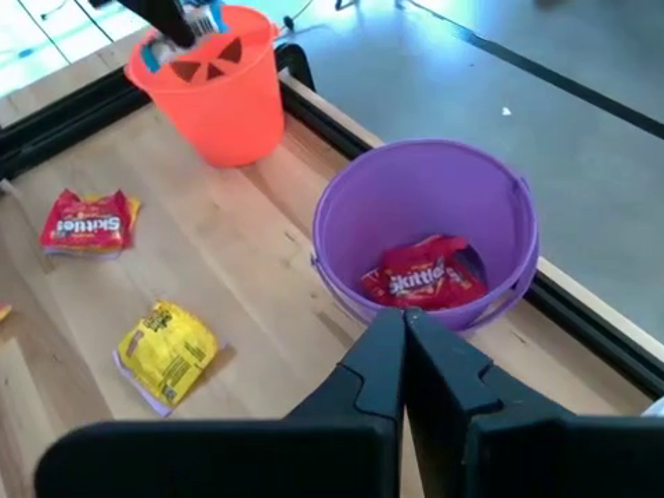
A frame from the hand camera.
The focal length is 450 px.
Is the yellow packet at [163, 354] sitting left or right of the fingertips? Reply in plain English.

The yellow packet at [163, 354] lies to the gripper's left.

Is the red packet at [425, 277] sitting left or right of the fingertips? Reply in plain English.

The red packet at [425, 277] lies to the gripper's right.

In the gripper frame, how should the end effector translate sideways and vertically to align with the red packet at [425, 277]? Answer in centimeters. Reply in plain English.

The alignment correction needed for the red packet at [425, 277] in the gripper frame is 3.9 cm right and 9.6 cm down.

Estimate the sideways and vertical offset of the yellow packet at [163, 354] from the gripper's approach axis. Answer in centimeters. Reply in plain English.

Aligning the claw with the yellow packet at [163, 354] in the tool frame takes 17.7 cm left and 15.6 cm down.

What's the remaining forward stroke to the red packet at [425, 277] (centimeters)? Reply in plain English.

To be level with the red packet at [425, 277], the gripper must still advance 24.4 cm.

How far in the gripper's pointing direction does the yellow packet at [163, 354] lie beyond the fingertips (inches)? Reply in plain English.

The along-axis distance from the fingertips to the yellow packet at [163, 354] works out to 8.6 in.

